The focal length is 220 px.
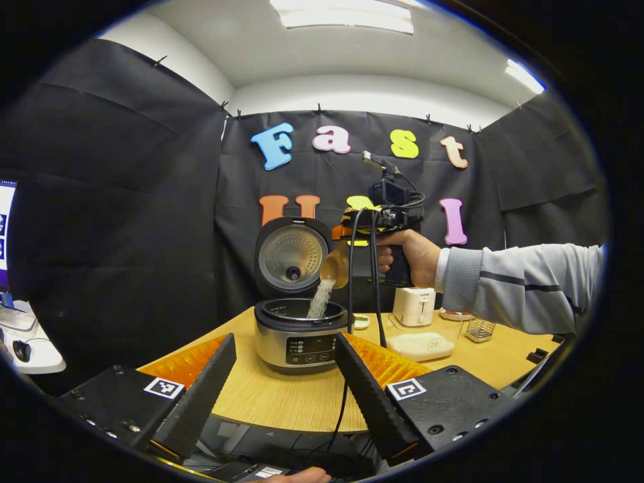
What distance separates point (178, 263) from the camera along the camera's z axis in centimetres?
79.4

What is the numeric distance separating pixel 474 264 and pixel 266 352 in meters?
0.42

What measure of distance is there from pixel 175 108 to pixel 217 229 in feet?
2.58

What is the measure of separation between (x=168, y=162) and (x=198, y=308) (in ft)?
2.68

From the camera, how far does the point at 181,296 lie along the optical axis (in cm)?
79.8

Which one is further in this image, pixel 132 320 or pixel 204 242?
pixel 204 242

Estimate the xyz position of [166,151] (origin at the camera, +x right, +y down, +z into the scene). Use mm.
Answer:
(-669, -467, 681)

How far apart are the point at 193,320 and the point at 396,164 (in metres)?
1.45

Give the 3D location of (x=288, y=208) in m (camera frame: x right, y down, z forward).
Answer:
(-0.171, -0.190, 1.074)

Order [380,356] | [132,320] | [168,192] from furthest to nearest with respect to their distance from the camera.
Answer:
[168,192]
[132,320]
[380,356]

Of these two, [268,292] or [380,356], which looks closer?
[380,356]

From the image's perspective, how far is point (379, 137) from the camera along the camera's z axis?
3.726 ft

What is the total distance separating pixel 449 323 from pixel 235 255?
105.6 cm

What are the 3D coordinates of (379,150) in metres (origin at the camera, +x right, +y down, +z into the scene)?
(0.353, -0.603, 1.129)

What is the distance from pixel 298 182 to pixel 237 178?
1.134 feet

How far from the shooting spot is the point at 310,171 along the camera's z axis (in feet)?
3.65

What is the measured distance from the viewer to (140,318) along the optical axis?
57.1cm

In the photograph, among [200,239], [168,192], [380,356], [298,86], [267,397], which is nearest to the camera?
[380,356]

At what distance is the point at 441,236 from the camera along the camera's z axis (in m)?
1.02

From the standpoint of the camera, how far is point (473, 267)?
24.7 centimetres

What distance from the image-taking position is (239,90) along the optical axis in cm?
154.0

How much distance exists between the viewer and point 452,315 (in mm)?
728

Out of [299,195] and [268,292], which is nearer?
[268,292]
